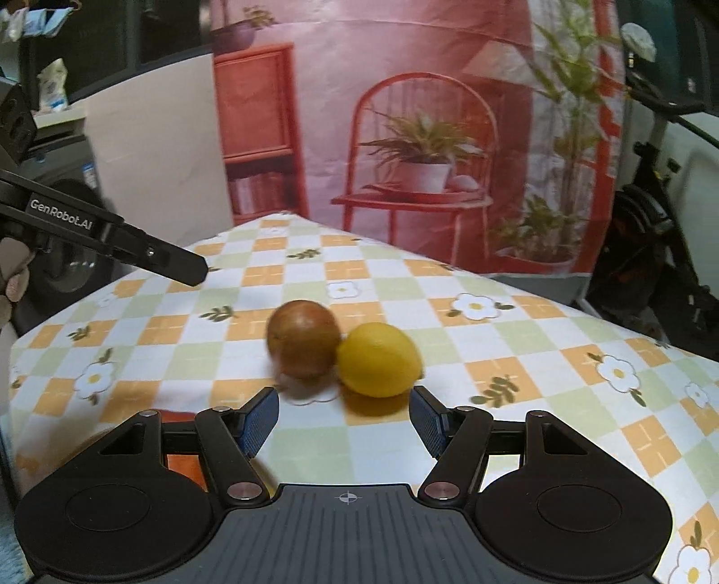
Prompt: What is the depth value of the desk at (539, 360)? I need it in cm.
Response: 28.0

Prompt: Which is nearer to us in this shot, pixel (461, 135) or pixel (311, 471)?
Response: pixel (311, 471)

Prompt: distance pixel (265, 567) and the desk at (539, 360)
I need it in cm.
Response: 31.3

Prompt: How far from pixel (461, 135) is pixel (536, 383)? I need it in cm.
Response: 75.2

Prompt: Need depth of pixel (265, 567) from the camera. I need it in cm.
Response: 3.7

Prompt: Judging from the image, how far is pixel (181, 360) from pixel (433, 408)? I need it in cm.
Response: 26.7

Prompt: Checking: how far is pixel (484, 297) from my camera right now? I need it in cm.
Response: 37.6

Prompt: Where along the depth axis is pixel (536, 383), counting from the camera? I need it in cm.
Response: 25.4

